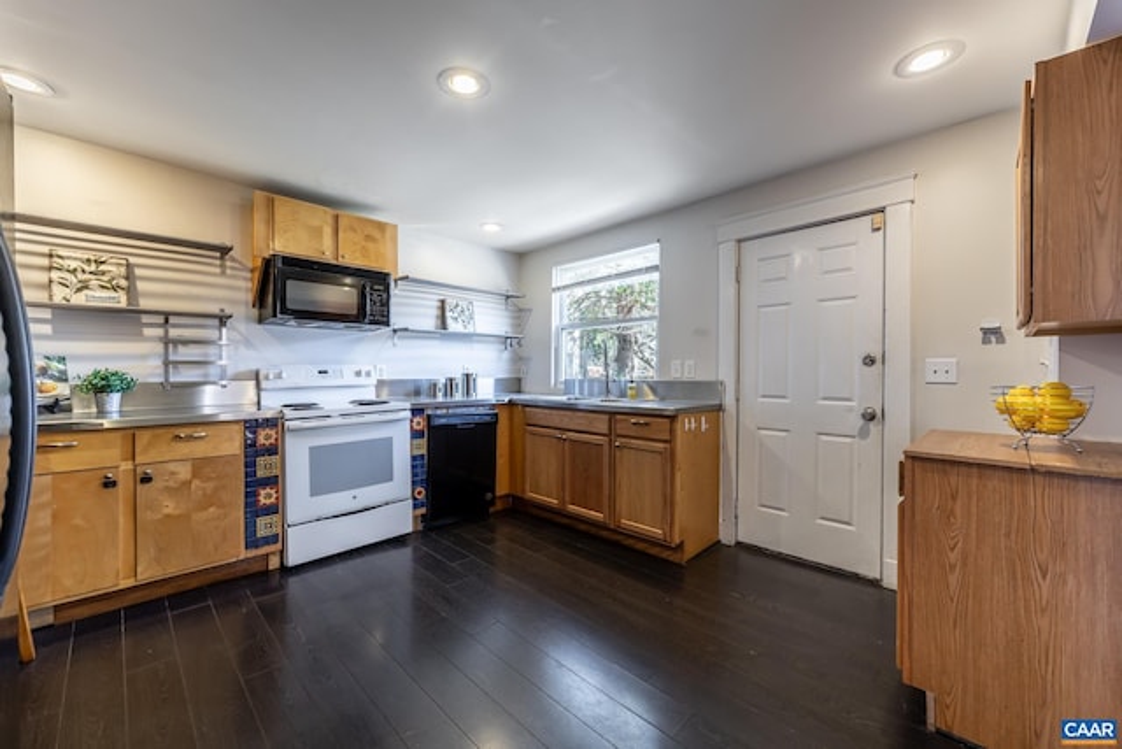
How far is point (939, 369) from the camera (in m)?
2.214
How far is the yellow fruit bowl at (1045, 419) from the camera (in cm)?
146.2
